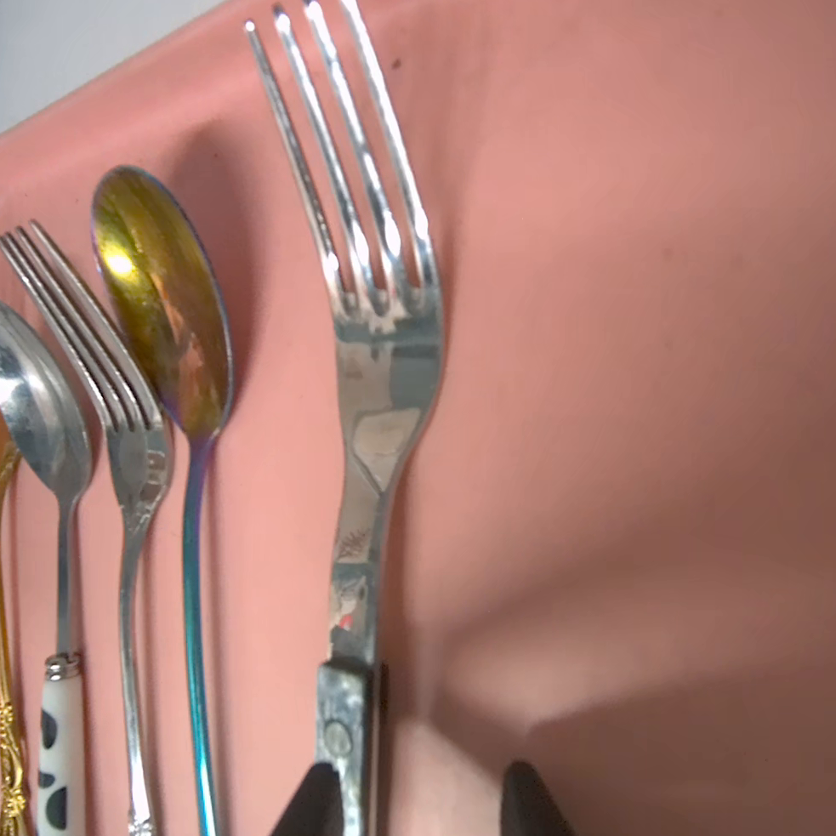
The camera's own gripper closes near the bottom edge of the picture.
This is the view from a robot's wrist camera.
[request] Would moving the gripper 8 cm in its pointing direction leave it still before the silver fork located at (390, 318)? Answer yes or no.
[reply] no
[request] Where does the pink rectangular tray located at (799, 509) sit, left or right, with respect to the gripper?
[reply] Right, as far as I can tell.
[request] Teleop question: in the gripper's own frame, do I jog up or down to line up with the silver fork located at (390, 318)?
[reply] It's up in the gripper's frame.
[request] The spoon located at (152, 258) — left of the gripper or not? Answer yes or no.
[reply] yes
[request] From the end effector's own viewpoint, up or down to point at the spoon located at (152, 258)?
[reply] Direction: up.
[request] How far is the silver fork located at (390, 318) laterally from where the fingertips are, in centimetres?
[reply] Close to 0.6 cm to the left.
